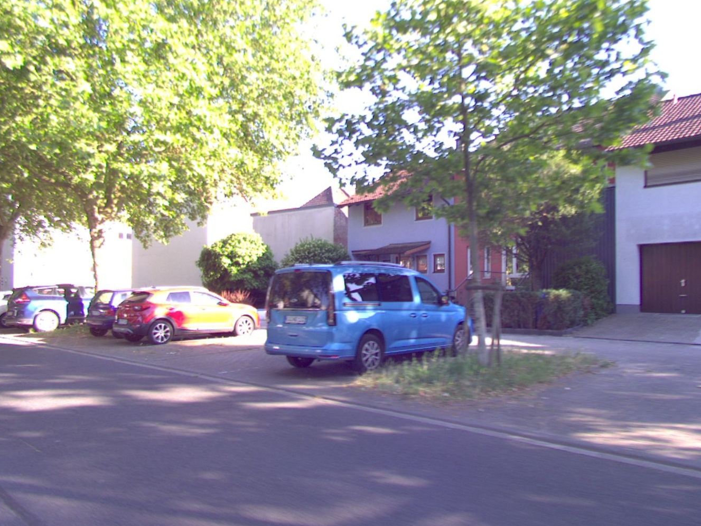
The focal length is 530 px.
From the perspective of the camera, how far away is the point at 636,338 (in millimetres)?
12937

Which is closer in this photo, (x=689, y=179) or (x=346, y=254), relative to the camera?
(x=689, y=179)

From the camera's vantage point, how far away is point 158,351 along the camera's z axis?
1293 centimetres

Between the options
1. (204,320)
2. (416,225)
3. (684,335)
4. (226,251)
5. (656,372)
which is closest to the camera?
(656,372)

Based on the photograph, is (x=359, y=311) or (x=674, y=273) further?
(x=674, y=273)

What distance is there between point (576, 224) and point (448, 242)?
30.6ft

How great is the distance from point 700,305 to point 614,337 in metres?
3.95

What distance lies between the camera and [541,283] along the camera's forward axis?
1598 cm

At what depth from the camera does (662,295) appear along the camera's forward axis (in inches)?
620

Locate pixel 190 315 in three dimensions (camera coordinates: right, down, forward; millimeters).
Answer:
(-4342, 1399, 14745)

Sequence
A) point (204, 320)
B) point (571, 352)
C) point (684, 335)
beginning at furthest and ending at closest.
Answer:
point (204, 320)
point (684, 335)
point (571, 352)

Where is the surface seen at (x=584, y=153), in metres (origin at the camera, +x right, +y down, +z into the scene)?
(3.69, -1.68, 8.12)

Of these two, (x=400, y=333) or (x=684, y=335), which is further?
(x=684, y=335)

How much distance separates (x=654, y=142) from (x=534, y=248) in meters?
9.66

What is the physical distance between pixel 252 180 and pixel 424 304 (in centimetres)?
1367

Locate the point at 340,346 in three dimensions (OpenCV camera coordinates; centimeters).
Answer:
(-14, 125, 811)

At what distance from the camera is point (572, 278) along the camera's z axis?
15.7 metres

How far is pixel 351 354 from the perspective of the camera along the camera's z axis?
321 inches

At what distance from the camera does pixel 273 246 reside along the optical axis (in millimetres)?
33739

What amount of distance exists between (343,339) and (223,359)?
3848 millimetres

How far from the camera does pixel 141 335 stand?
546 inches

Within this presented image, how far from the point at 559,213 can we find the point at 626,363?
718 centimetres

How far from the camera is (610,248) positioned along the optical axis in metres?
16.6
